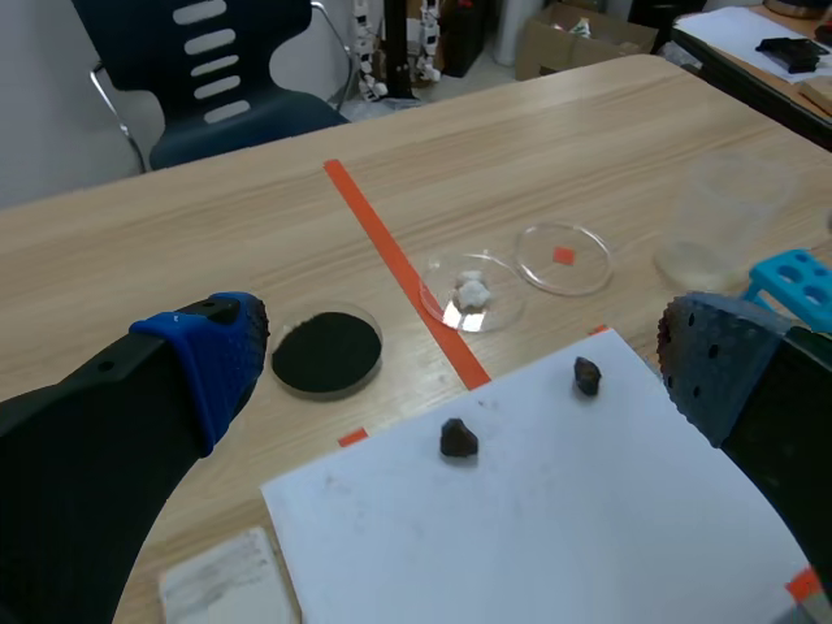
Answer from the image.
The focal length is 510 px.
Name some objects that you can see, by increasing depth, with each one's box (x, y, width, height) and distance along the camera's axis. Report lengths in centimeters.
white paper sheet: [263, 332, 543, 292], 33.5 cm
dark brown rock: [441, 419, 37, 39], 33.7 cm
dark brown rock: [575, 358, 27, 38], 36.8 cm
clear plastic beaker: [655, 151, 139, 140], 38.0 cm
petri dish: [268, 302, 114, 98], 39.4 cm
white chunk: [455, 281, 36, 31], 42.3 cm
petri dish: [421, 252, 104, 81], 43.3 cm
white chunk: [455, 270, 31, 19], 43.8 cm
petri dish: [515, 222, 97, 74], 47.2 cm
white paper sheet: [676, 8, 156, 75], 91.8 cm
dark blue chair: [73, 0, 279, 172], 104.5 cm
cardboard box: [515, 3, 143, 78], 198.8 cm

